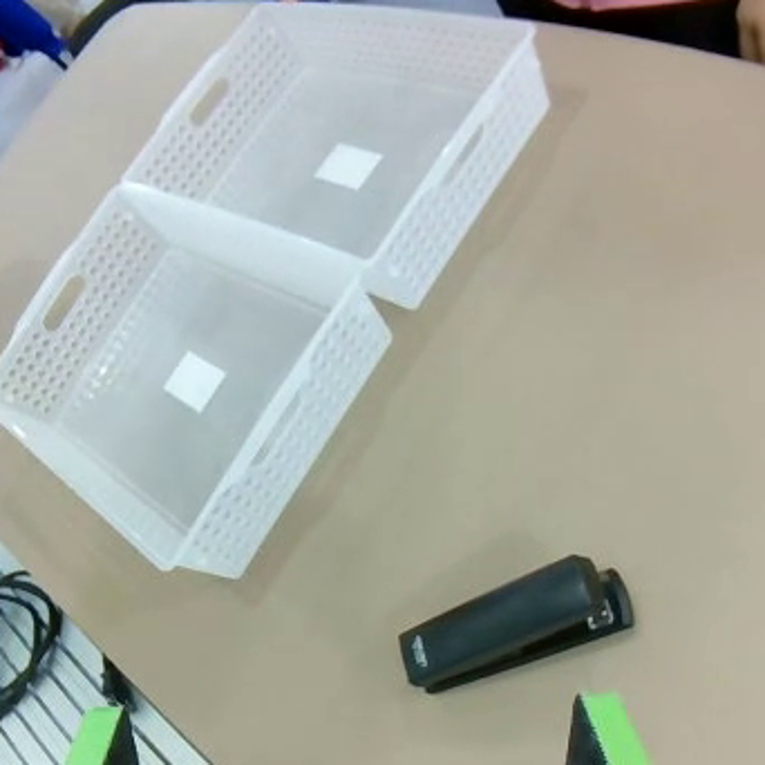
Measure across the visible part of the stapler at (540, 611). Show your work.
Real span ≈ 12.1 cm
Edge pixels: (403, 659), (623, 583)
Apparent span = √((623 − 403)² + (659 − 583)²) = 233 px
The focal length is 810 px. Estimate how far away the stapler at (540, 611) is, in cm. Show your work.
Depth = focal length × real span ÷ apparent span = 810 × 12.1 ÷ 233 = 42.1 cm
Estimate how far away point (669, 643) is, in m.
0.388
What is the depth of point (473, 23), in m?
0.497
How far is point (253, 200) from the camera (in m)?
0.647
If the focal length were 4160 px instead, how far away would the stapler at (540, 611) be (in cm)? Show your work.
Depth = focal length × real span ÷ apparent span = 4160 × 12.1 ÷ 233 = 216.0 cm
